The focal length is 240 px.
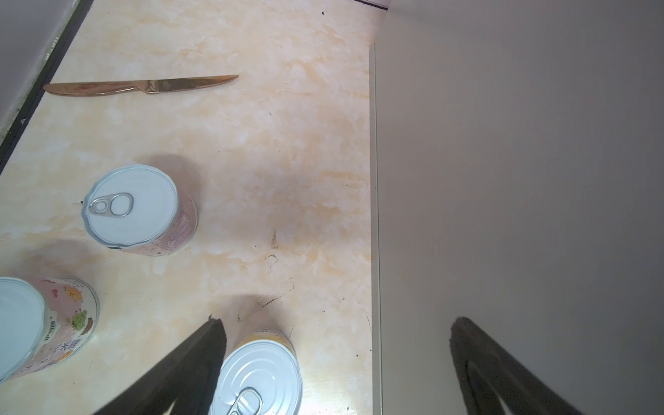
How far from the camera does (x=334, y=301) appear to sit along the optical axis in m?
0.292

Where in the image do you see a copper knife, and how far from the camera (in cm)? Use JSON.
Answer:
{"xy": [138, 86], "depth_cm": 31.0}

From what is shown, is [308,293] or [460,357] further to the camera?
[308,293]

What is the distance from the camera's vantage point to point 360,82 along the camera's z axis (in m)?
0.398

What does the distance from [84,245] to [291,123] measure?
0.267 meters

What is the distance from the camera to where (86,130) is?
284 millimetres

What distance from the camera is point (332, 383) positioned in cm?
26.9

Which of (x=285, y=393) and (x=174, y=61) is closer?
(x=285, y=393)

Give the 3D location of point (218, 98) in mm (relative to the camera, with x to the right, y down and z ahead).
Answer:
(-159, -144, 332)

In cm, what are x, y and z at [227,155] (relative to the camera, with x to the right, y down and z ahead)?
(-13.7, -6.5, 31.3)

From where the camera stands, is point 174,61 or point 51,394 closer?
point 51,394

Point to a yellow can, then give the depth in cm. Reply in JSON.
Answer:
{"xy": [260, 378], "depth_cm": 20.6}

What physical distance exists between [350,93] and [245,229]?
261 millimetres

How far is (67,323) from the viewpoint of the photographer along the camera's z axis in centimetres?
20.6

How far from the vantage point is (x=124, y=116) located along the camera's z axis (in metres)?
0.298

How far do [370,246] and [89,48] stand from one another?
446 mm

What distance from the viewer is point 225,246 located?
283mm

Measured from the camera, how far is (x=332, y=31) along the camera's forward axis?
417 millimetres

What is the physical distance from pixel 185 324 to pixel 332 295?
0.521 ft
